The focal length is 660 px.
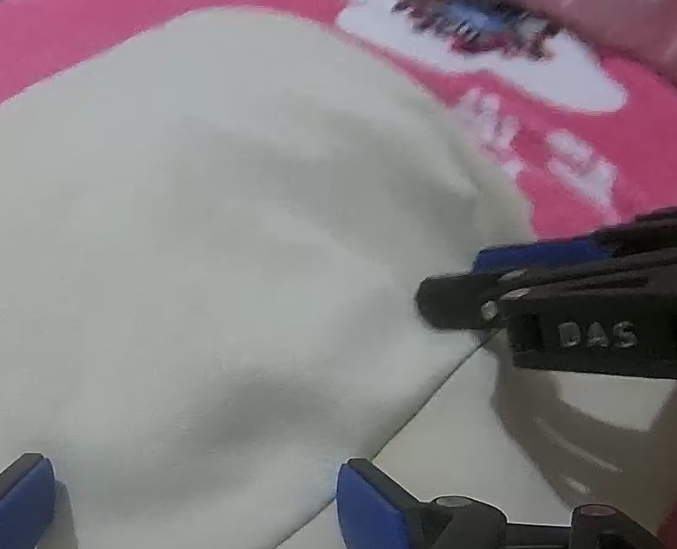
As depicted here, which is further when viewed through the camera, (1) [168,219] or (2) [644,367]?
(1) [168,219]

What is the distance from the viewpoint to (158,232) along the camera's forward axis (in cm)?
19.2

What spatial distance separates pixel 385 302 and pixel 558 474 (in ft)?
0.264

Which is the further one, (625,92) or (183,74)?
(625,92)

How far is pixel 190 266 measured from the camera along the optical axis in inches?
7.42

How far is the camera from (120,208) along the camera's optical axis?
0.637 ft

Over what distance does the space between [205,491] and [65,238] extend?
9.0 cm

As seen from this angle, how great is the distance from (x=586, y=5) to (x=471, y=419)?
32.2cm

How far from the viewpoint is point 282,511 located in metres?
0.149

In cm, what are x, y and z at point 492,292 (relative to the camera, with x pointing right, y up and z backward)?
(4.6, -0.5, -19.1)

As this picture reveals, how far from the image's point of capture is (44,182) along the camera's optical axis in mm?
198

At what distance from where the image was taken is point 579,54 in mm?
405

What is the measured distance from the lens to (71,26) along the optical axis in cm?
39.2

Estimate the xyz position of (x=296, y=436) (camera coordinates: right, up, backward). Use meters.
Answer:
(-0.010, -0.041, -0.163)

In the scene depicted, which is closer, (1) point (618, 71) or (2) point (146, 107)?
(2) point (146, 107)

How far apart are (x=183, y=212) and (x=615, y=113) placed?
286mm

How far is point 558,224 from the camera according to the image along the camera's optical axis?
0.964 ft
